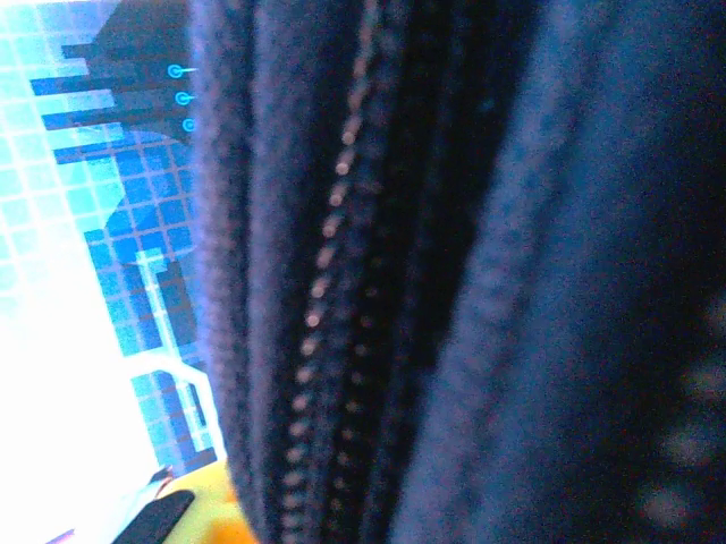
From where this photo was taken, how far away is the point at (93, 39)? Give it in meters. approx. 0.568 meters
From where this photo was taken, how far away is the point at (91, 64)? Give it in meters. approx. 0.569 meters
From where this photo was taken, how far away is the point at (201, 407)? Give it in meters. approx. 0.642 meters
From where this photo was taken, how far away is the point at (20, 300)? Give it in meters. approx. 0.552 meters
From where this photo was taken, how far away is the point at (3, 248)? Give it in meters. approx. 0.543 meters
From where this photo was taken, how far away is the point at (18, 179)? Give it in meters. approx. 0.546 meters
